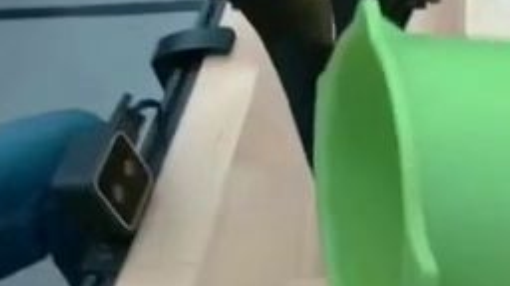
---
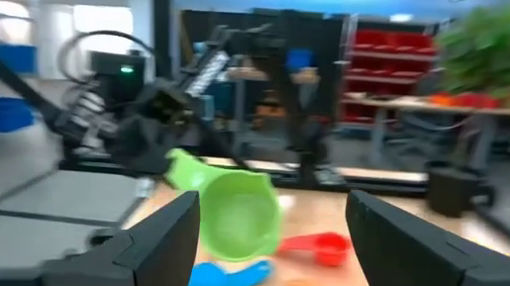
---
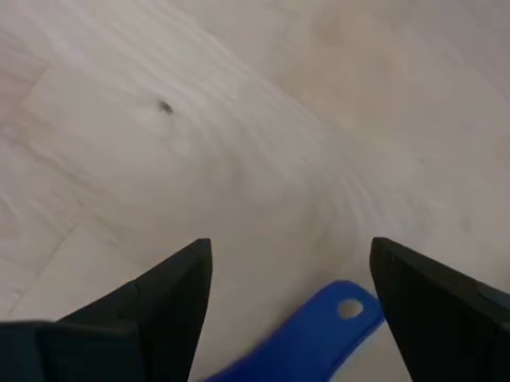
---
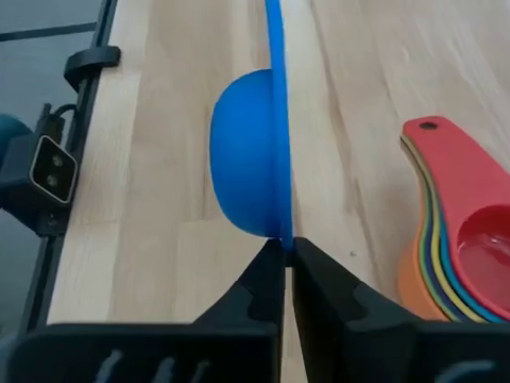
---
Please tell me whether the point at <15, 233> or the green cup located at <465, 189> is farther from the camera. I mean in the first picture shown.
The point at <15, 233>.
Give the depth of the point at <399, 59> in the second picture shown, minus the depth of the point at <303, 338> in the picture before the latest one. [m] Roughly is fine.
3.9 m.
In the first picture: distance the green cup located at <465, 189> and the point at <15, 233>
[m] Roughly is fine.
0.6 m.
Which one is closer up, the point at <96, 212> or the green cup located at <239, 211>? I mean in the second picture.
The green cup located at <239, 211>.
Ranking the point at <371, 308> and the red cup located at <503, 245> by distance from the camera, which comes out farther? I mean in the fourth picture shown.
The red cup located at <503, 245>.
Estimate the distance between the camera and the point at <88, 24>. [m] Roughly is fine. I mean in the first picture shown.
2.2 m.
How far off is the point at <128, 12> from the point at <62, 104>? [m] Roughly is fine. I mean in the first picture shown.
0.4 m.
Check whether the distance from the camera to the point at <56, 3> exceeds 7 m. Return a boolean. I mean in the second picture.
False
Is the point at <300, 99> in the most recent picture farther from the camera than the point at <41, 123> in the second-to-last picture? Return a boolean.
True
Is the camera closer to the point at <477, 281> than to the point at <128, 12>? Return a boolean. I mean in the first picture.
True
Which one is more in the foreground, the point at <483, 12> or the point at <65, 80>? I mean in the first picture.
The point at <483, 12>.
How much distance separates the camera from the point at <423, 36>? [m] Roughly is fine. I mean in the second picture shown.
4.1 m.
